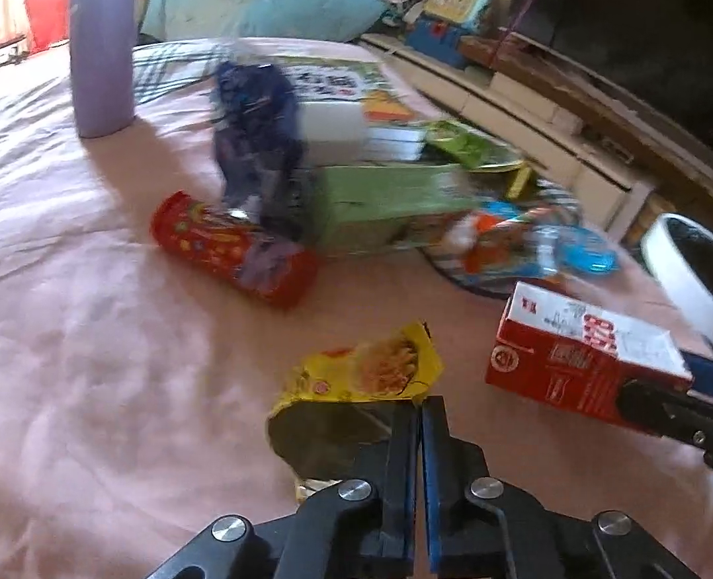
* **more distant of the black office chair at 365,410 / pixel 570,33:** no black office chair in view
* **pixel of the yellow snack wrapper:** 360,374
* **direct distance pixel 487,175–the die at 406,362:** no die in view
